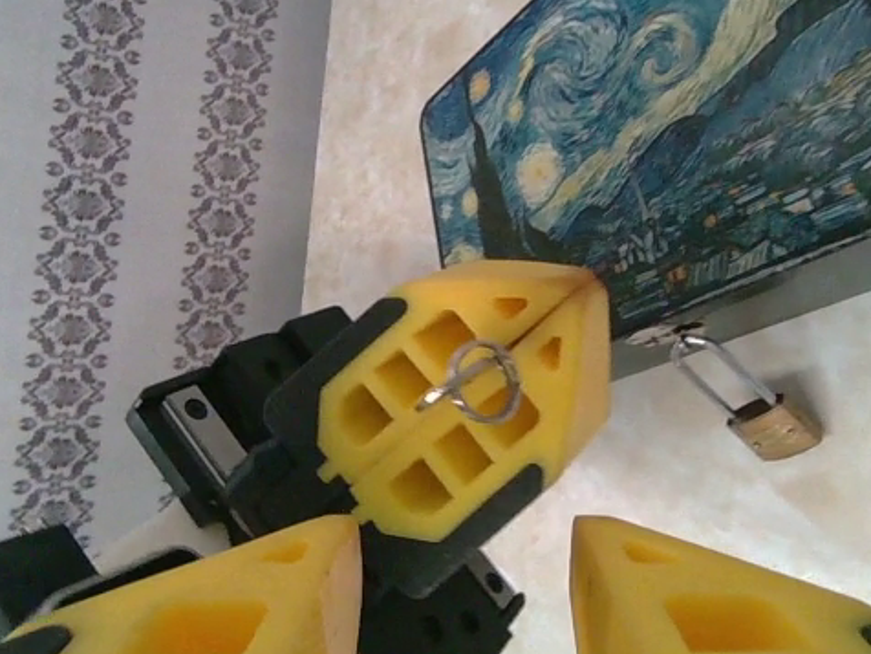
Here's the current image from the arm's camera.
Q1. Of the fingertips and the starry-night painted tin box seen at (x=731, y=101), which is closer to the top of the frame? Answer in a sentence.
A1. The starry-night painted tin box seen at (x=731, y=101) is nearer the top of the frame than the fingertips.

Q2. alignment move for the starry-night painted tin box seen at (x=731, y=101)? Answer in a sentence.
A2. 9.9 cm right and 1.6 cm up should do it.

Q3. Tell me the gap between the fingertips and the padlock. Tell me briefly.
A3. 25.5 cm away.

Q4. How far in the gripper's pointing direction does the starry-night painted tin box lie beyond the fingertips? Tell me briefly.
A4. About 19.6 cm, forward only.

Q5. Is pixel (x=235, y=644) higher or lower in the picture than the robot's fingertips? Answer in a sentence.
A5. In the picture, pixel (x=235, y=644) appears lower than the robot's fingertips.

